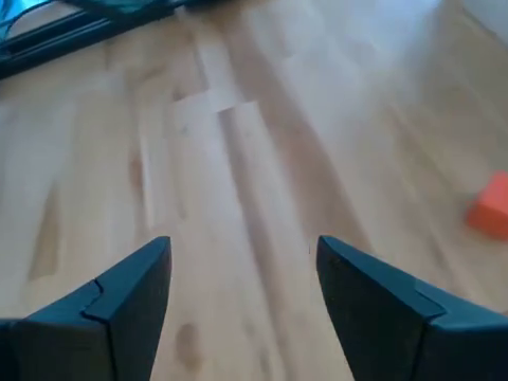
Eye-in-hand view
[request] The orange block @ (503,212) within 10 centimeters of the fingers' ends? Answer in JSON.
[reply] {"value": false}
